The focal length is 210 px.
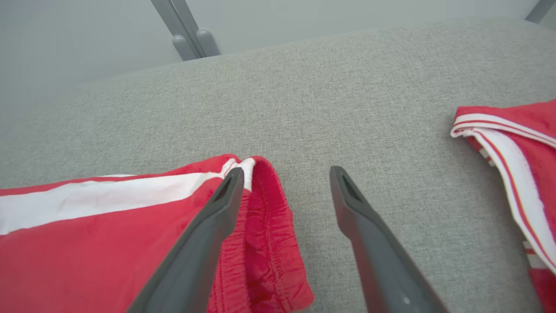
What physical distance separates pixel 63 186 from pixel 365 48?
343 mm

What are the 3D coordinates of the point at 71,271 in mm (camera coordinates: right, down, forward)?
(-152, 86, 151)

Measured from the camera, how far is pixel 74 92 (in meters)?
0.29

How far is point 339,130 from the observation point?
0.20 metres

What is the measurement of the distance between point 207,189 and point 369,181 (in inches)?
4.93

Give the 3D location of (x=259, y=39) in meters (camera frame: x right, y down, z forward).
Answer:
(-0.047, -0.315, 0.579)

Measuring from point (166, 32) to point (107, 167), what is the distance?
47.9 centimetres

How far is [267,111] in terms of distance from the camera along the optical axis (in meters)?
0.22

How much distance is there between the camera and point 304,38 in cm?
57.8

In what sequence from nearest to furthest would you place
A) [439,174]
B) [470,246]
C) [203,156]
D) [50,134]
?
[470,246]
[439,174]
[203,156]
[50,134]

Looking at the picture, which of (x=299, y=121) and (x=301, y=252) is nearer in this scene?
(x=301, y=252)

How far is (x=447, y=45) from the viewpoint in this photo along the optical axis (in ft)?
0.78

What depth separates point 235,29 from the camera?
1.801ft

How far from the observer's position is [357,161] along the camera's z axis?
178mm

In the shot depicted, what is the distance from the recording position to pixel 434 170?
167 mm

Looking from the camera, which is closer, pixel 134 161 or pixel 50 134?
pixel 134 161

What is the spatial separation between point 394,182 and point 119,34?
0.70 meters

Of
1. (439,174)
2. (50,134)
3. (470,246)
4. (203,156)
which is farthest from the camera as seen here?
(50,134)

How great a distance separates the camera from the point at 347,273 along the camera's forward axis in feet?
0.47

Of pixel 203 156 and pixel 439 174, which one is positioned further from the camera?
pixel 203 156

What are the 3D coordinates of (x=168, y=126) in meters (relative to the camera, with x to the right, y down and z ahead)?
(-0.114, -0.031, 0.225)

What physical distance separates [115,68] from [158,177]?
0.64 m

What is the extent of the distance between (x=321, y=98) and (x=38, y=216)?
279mm
